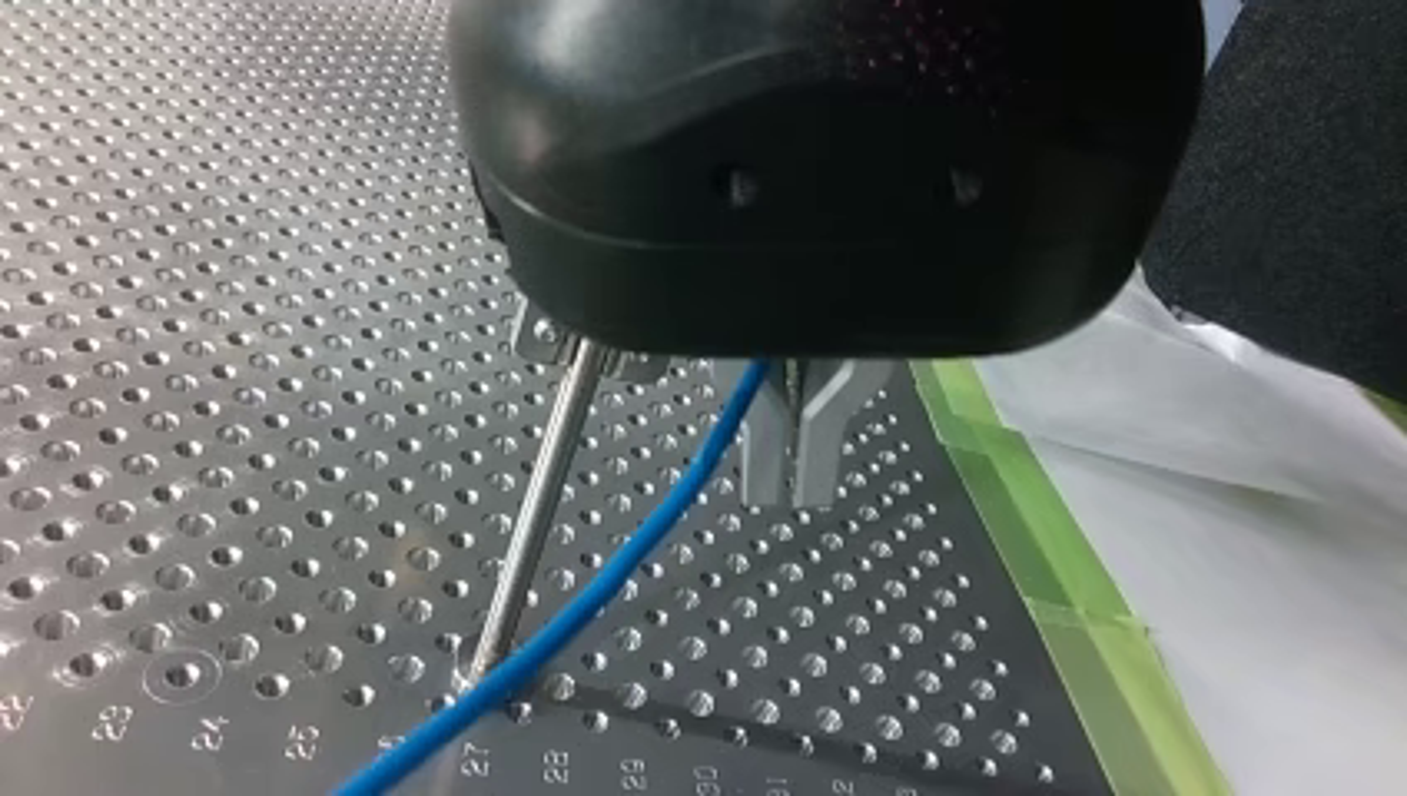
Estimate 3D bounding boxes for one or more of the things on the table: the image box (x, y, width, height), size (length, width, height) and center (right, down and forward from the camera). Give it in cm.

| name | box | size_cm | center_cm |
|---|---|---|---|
| metal rod | [468, 338, 139, 349] | [0.8, 0.7, 10.6] | [-4.1, 3.5, 23.3] |

